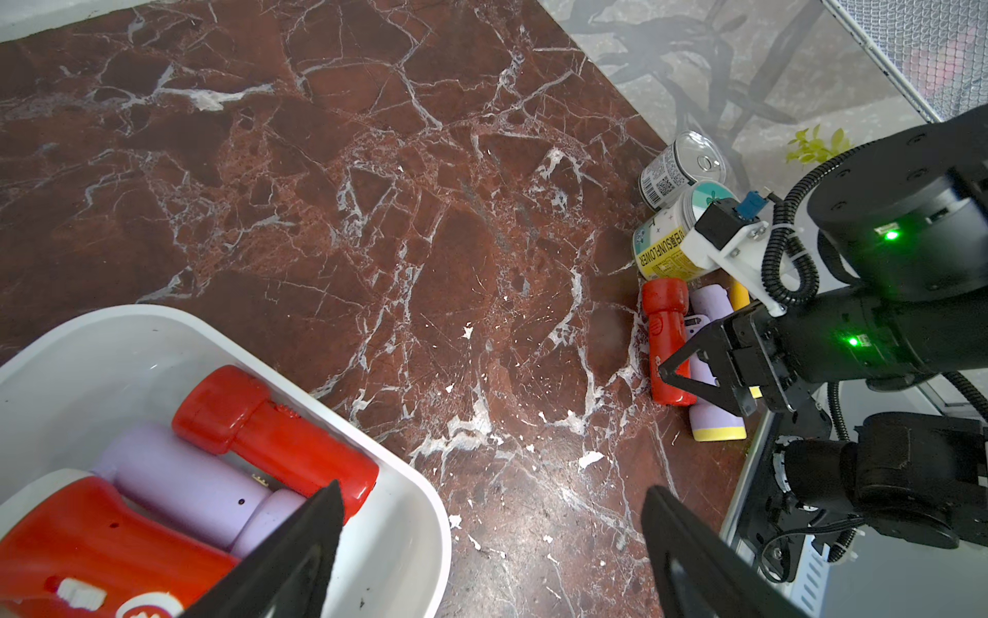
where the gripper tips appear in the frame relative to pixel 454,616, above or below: above
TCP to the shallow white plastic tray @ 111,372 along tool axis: 4.3 in
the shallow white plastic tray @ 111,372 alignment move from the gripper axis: left by 9.1 in / down by 1.6 in
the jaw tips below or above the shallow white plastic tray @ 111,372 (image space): below
